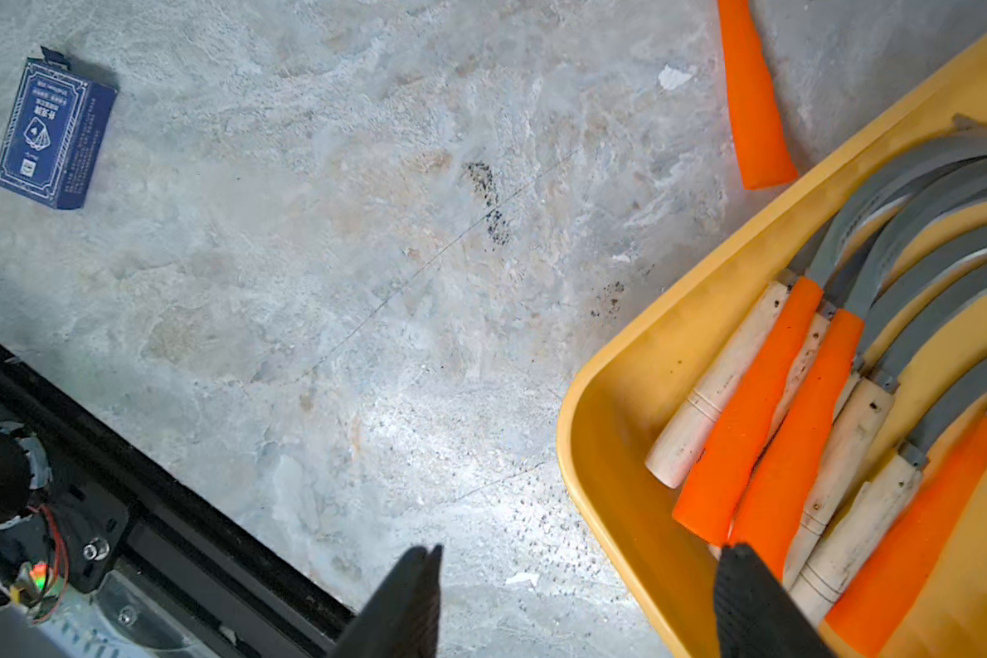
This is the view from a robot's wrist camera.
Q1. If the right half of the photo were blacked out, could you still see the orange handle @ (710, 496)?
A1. no

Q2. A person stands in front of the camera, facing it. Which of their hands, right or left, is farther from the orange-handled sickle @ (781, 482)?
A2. right

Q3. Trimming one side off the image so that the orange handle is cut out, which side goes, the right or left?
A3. right

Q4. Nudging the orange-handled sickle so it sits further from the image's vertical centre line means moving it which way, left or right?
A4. right

